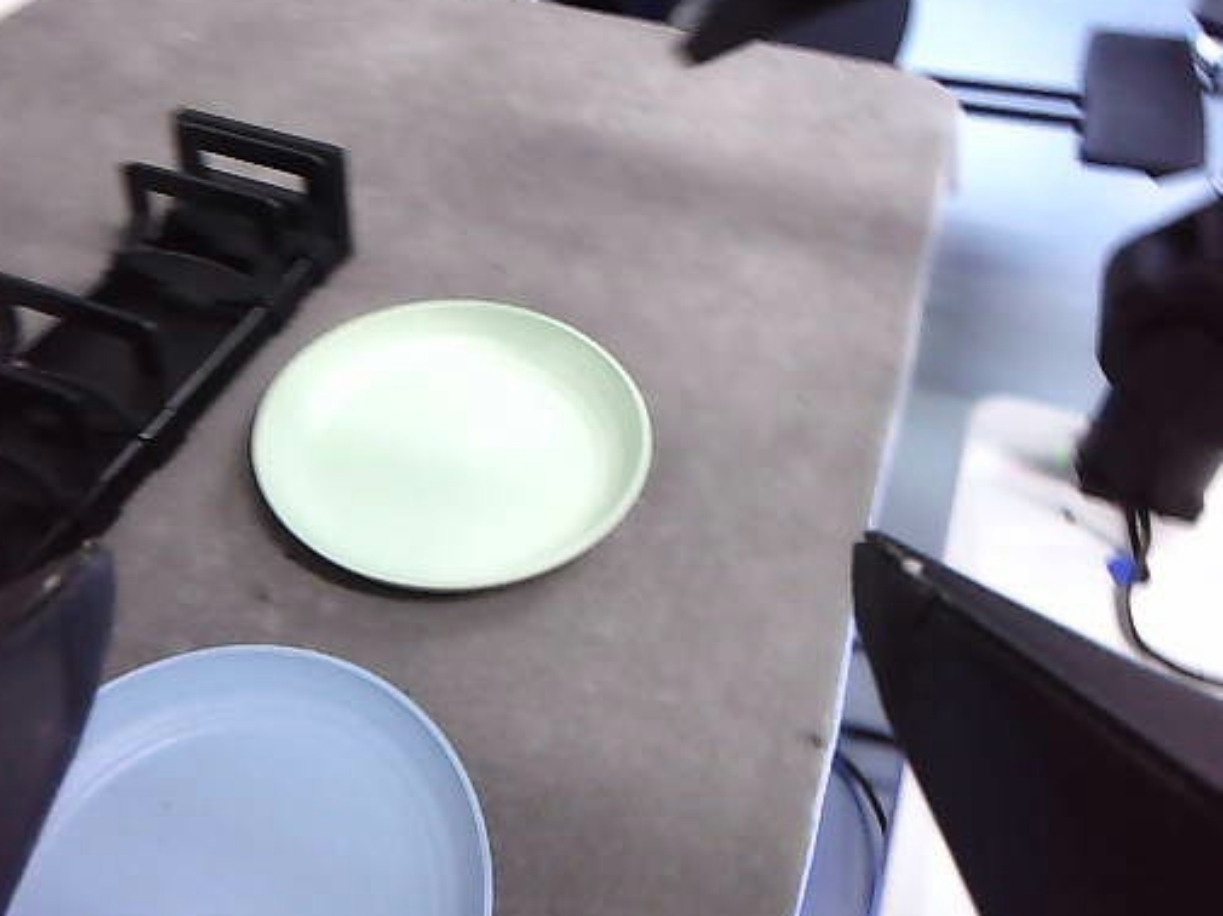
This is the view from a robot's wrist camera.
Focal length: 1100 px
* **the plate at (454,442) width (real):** 20.2 cm
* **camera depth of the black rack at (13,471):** 52.9 cm
